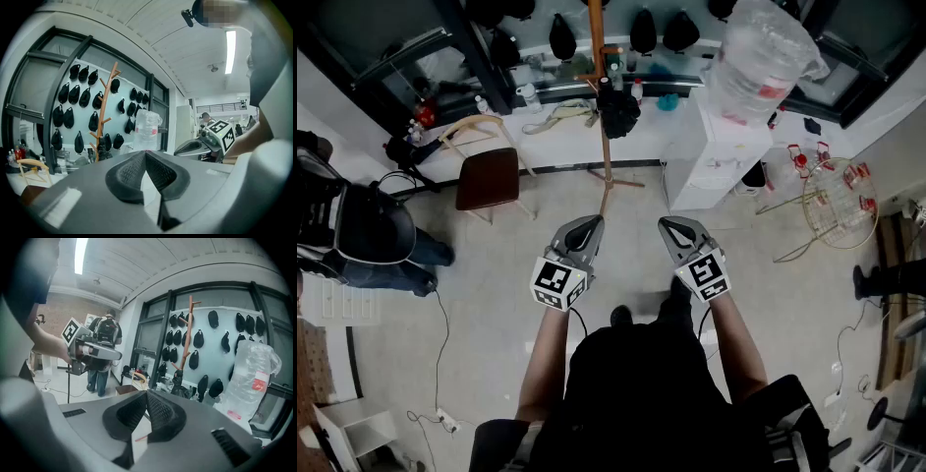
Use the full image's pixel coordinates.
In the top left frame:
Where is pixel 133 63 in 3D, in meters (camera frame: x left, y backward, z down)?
(0.322, -1.365, -1.249)

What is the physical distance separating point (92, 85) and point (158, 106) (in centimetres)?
158.2

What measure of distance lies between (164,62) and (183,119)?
1737 mm

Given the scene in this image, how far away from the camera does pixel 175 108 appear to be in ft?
6.994

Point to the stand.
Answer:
(103, 103)

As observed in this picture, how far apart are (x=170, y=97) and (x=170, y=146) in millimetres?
1664

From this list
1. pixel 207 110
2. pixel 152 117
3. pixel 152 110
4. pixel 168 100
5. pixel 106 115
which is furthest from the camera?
pixel 207 110

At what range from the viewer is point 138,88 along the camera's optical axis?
1.482m

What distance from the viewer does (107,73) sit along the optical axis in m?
0.989

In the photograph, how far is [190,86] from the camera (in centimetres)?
254.8

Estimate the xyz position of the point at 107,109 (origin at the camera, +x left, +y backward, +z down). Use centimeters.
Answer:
(61.5, -100.4, -11.2)

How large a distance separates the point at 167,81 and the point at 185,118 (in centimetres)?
128.4

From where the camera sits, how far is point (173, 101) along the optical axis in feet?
7.303

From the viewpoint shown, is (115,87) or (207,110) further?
(207,110)

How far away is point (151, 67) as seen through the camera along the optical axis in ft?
5.085

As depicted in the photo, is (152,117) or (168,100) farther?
(168,100)

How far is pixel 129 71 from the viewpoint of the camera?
138.5cm

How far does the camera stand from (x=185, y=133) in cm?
177.1
